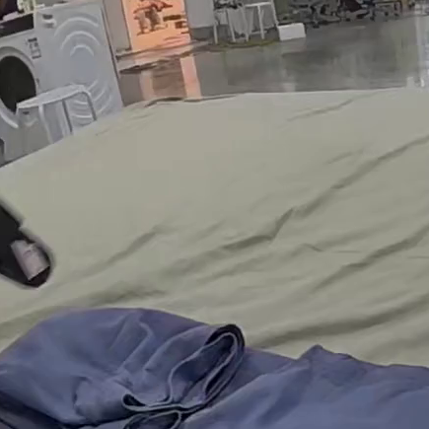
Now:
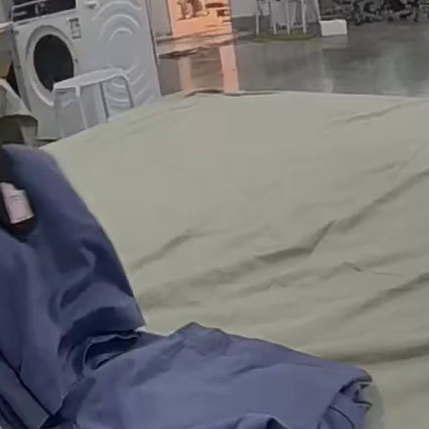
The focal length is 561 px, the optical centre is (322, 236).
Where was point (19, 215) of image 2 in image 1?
moved
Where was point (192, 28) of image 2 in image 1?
[152, 41]
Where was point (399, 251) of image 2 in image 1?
[357, 231]
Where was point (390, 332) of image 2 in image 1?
[349, 305]
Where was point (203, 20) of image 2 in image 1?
[162, 33]
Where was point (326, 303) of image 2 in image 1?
[289, 282]
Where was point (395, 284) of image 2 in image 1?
[354, 260]
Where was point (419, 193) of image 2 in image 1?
[375, 177]
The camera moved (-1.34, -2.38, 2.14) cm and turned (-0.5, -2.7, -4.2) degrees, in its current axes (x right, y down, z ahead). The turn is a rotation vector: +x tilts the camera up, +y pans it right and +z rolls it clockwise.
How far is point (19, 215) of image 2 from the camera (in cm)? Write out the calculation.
Match in image 1: it moved, so can't triangulate
Depth by eye ≈ 36.7 cm
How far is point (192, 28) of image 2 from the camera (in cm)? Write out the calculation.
Match in image 1: (152, 41)
Lens distortion: too large to triangulate
Depth by eye ≈ 745.5 cm
